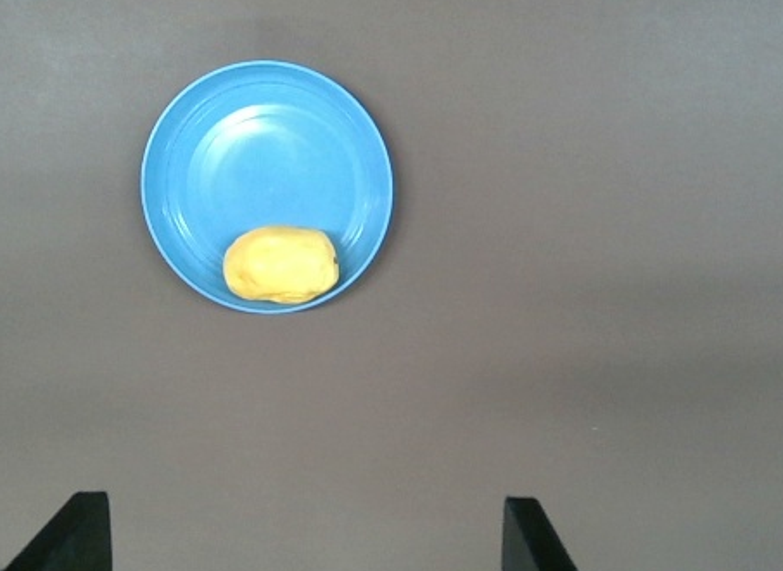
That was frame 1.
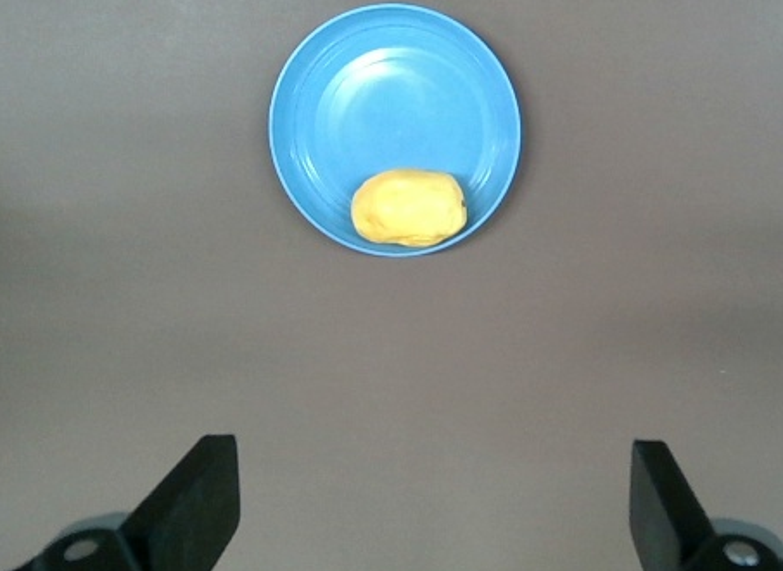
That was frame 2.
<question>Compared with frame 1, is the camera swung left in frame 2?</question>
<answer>Yes.</answer>
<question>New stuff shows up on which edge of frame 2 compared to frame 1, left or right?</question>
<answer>Left.</answer>
